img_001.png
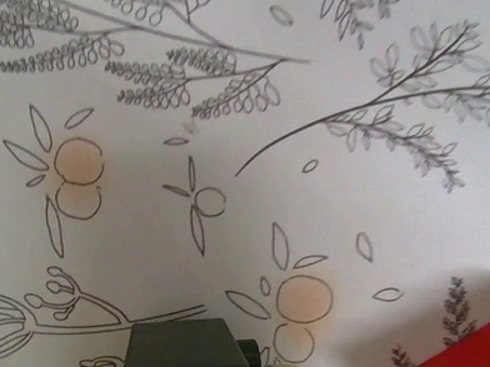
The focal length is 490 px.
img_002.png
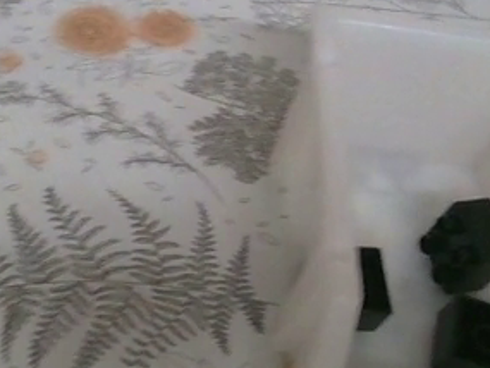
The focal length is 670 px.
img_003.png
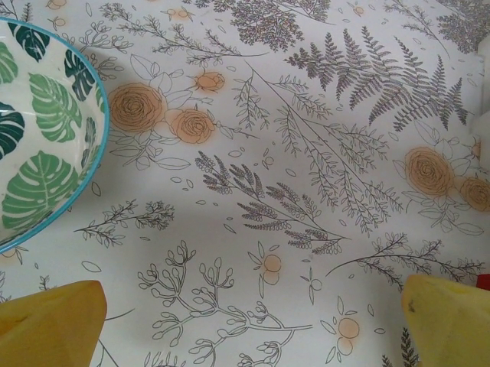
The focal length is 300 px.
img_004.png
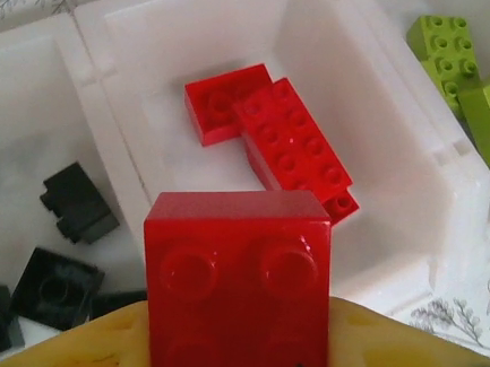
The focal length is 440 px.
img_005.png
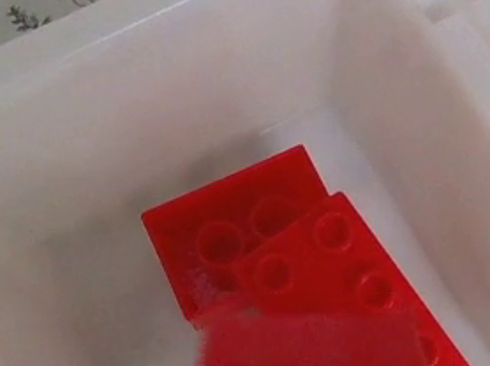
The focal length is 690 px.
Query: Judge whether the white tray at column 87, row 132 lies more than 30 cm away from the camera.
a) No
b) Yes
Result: a)
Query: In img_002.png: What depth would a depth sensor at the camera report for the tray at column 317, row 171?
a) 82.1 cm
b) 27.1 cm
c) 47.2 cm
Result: b)
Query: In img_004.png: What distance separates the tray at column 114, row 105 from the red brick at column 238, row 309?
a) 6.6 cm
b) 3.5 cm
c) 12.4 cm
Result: c)
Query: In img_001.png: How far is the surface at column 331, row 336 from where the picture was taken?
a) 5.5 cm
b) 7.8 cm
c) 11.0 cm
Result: c)
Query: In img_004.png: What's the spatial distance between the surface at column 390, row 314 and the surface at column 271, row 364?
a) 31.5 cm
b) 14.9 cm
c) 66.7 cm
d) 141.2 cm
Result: b)
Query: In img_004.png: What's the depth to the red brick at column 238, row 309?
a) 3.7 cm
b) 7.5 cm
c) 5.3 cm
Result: b)
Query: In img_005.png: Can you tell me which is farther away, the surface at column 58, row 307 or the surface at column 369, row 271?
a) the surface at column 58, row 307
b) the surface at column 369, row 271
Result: a)
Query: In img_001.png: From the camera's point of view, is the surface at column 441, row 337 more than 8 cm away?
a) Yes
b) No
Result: a)
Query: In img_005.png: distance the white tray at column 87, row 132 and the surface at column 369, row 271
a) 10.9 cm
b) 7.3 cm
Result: b)
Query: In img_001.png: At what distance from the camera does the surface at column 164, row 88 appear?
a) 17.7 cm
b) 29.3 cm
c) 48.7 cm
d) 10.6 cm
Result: d)
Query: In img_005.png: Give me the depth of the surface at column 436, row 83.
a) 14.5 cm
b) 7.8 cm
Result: a)
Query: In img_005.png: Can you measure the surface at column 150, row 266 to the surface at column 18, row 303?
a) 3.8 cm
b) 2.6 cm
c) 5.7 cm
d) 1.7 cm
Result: c)
